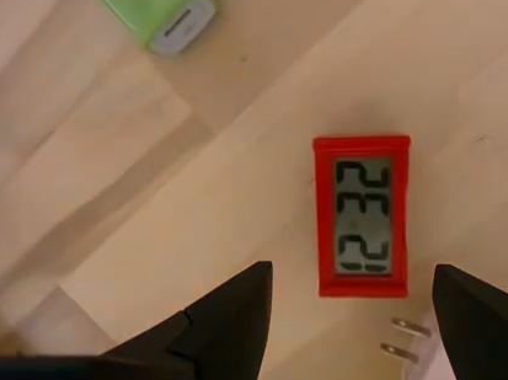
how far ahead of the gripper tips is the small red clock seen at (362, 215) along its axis around 46 millimeters
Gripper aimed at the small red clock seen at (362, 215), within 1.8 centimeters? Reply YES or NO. YES
